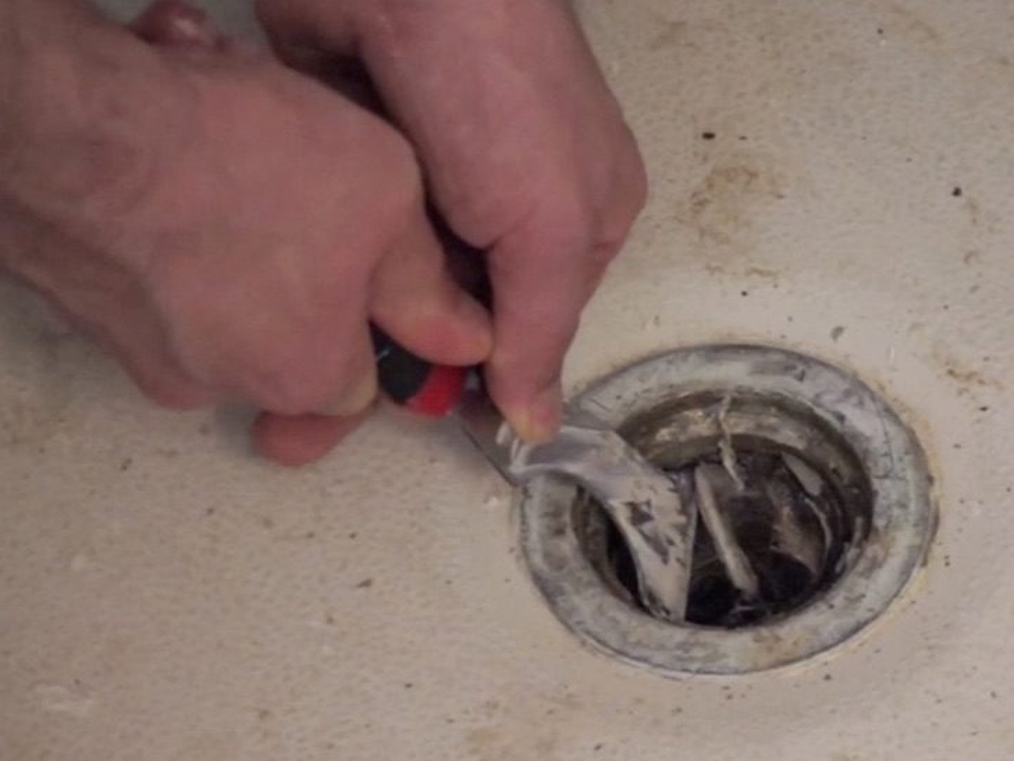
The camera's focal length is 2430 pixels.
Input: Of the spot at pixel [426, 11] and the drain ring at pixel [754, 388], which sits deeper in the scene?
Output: drain ring at pixel [754, 388]
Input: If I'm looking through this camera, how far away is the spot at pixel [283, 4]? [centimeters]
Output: 40.0
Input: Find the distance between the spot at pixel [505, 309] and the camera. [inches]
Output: 15.6
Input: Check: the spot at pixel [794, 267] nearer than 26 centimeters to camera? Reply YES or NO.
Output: NO
